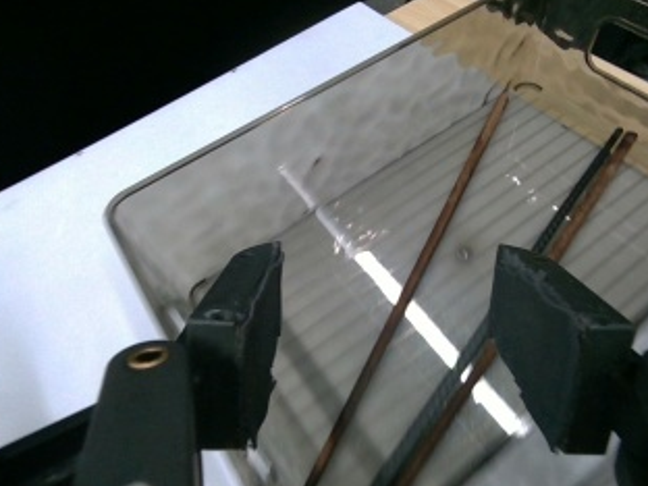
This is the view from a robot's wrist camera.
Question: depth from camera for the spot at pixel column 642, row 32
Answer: 218 mm

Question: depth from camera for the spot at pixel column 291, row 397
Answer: 206 mm

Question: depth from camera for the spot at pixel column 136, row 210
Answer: 189 mm

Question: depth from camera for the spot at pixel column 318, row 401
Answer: 203 mm

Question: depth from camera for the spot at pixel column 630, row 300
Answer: 205 mm

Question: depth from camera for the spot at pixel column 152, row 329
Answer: 236 mm

